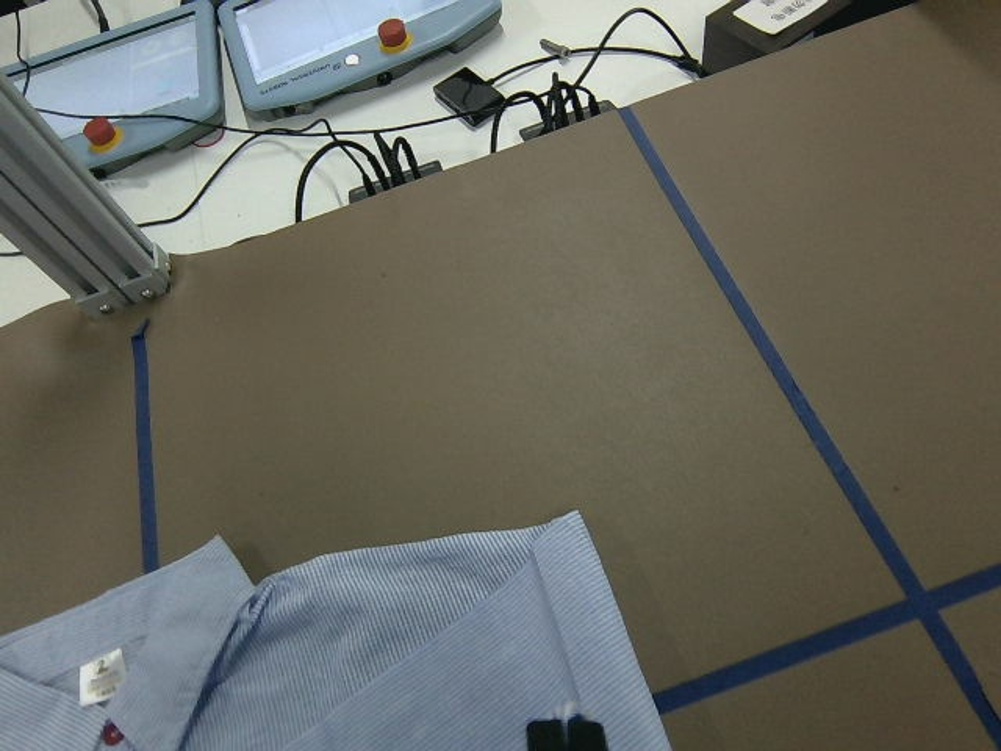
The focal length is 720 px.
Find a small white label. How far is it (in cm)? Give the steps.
Pixel: (102, 676)
Edge pixels: (80, 689), (124, 669)
Apparent span = √((124 - 80)² + (689 - 669)²) = 48 px
Physical span ≈ 2.6 cm
Distance from the camera = focal length × physical span / apparent span = 720 × 2.6 / 48 = 39.0 cm
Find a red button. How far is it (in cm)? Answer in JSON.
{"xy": [391, 30], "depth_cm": 75.2}
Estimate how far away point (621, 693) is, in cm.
34.6
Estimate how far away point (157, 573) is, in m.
0.433
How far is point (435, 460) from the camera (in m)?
0.442
